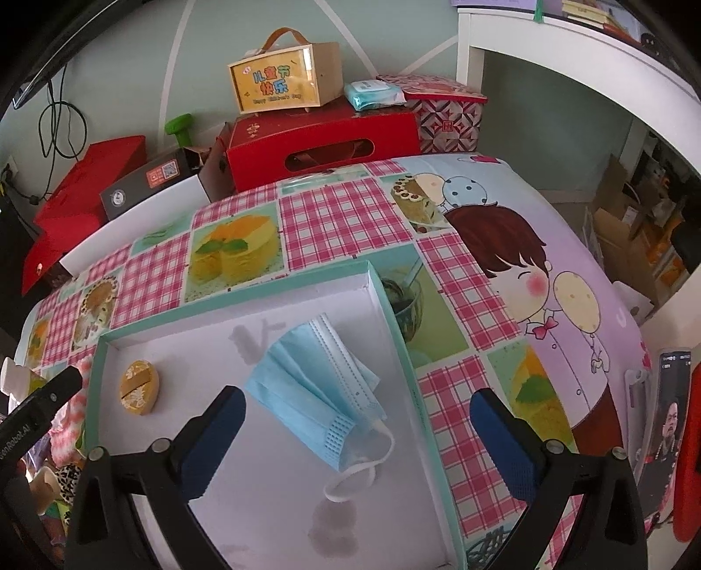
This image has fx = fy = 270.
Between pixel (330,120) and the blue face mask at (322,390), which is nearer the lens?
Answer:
The blue face mask at (322,390).
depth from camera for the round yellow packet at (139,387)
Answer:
167 mm.
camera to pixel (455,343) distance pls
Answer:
192 mm.
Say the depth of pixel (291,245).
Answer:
261 mm.
